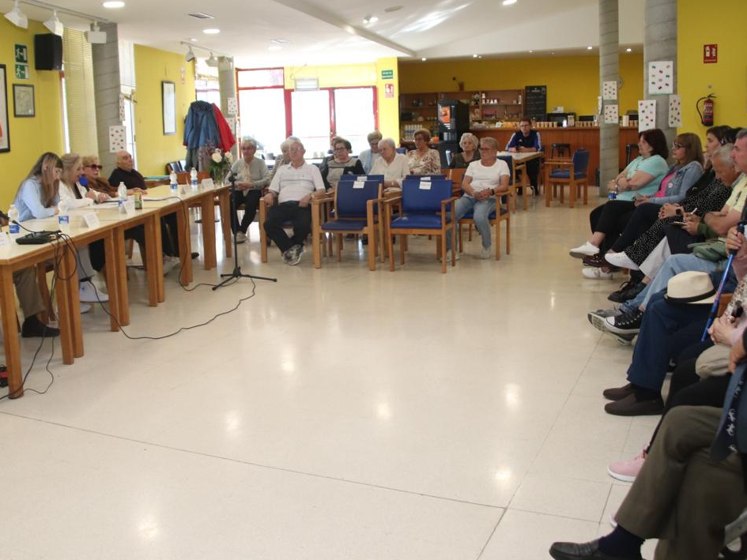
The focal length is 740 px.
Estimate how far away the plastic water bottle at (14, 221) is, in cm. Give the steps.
Endpoints: (10, 205), (15, 238)
Real size: about 21.4 cm
Apparent size = sqrt((15 - 10)^2 + (238 - 205)^2) = 33 px
Depth = focal length * real size / apparent size = 740 * 21.4 / 33 = 479.9 cm
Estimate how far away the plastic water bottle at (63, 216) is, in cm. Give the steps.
Endpoints: (62, 200), (64, 232)
Real size: about 20.0 cm
Apparent size = sqrt((64 - 62)^2 + (232 - 200)^2) = 32 px
Depth = focal length * real size / apparent size = 740 * 20.0 / 32 = 462.5 cm
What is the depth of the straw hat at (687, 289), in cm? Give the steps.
Endpoints: (665, 289), (715, 289)
Real size: about 21.7 cm
Apparent size = 715 - 665 = 50 px
Depth = focal length * real size / apparent size = 740 * 21.7 / 50 = 321.2 cm
